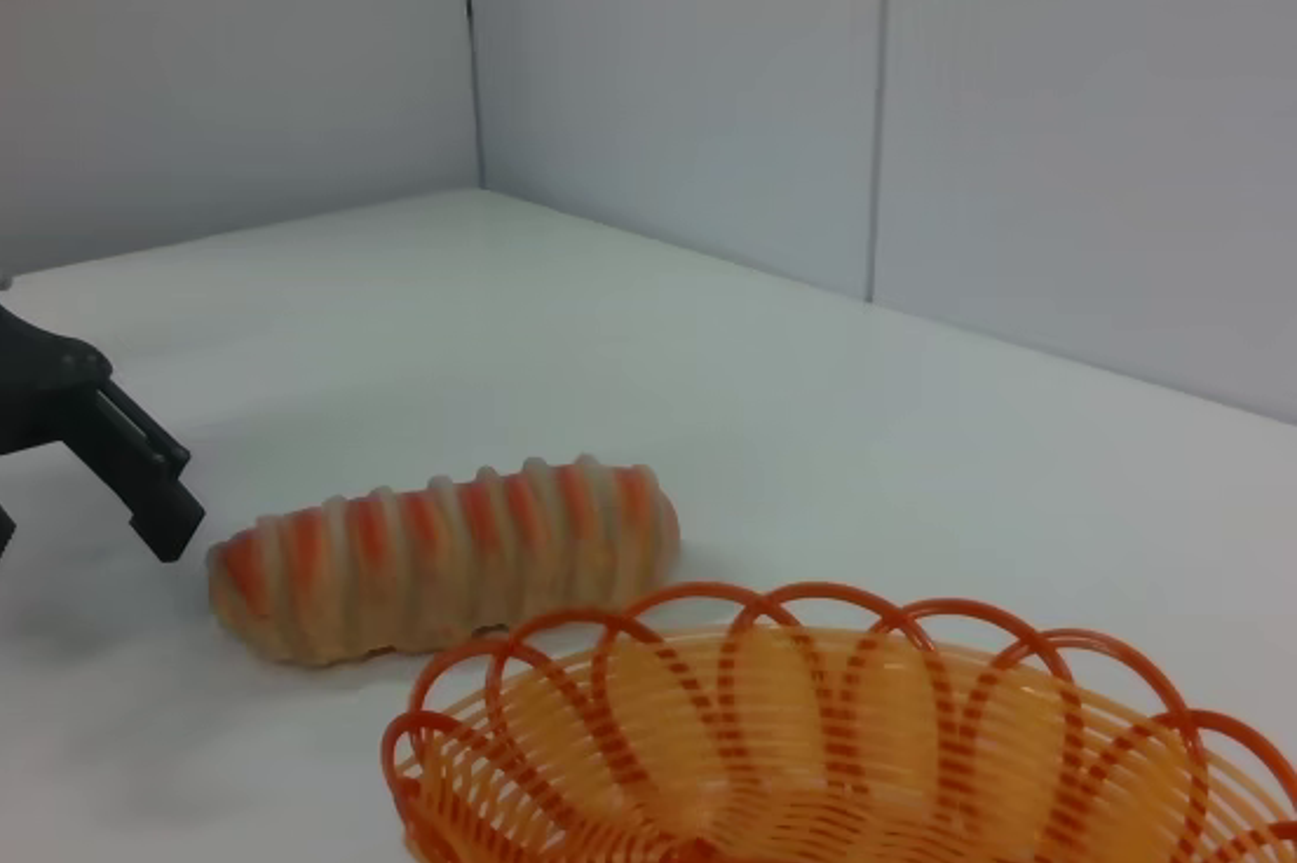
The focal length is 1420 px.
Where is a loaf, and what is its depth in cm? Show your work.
Pixel: (350, 578)
Edge pixels: (215, 607), (675, 515)
Apparent size = sqrt((675 - 215)^2 + (607 - 515)^2) = 469 px
Real size: about 14.5 cm
Depth = focal length * real size / apparent size = 1420 * 14.5 / 469 = 43.9 cm
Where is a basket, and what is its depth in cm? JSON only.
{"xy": [784, 836], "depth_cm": 33.9}
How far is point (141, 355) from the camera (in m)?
0.743
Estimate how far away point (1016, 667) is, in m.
0.348
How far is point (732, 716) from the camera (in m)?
0.364
